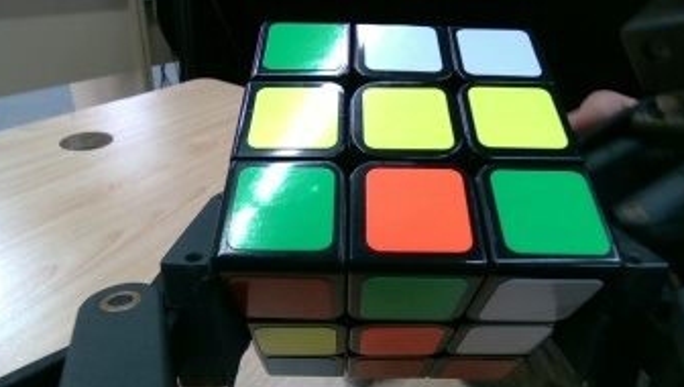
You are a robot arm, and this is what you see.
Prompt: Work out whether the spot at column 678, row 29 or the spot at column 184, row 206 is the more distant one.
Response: spot at column 184, row 206

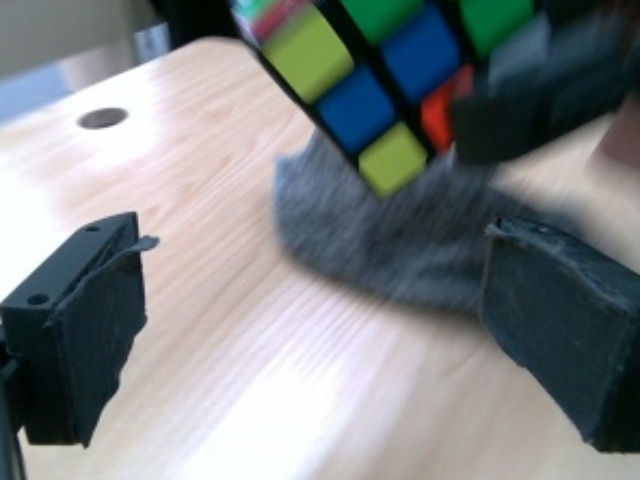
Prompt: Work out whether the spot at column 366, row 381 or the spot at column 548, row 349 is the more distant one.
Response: spot at column 366, row 381

